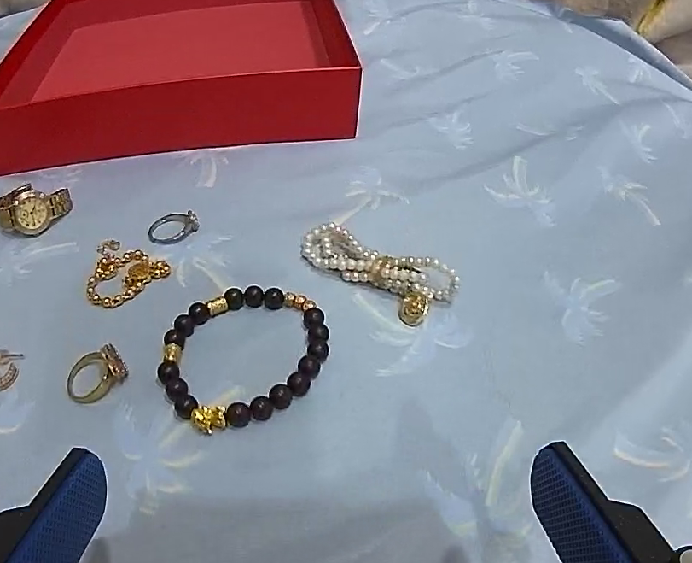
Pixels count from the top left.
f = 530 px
1. Compared with the gold watch at x=30, y=210, is the red box at x=164, y=133 closer to the camera?
A) Yes
B) No
B
2. What depth does the camera see the pale blue bed sheet at x=614, y=331 at?
A) 210 millimetres
B) 314 millimetres
A
3. Who is nearer to the camera, the spot at x=469, y=370 or the spot at x=632, y=126?
A) the spot at x=632, y=126
B) the spot at x=469, y=370
B
4. For the spot at x=54, y=193 and the spot at x=496, y=90, whose distance to the camera is larger?
A) the spot at x=54, y=193
B) the spot at x=496, y=90
B
5. is the camera less than 500 millimetres away from the spot at x=621, y=167
A) Yes
B) No
A
6. Camera distance of the spot at x=490, y=137?
A) 153 millimetres
B) 331 millimetres
B
7. Range to the spot at x=621, y=490?
A) 73 millimetres
B) 153 millimetres
C) 318 millimetres
D) 664 millimetres
B
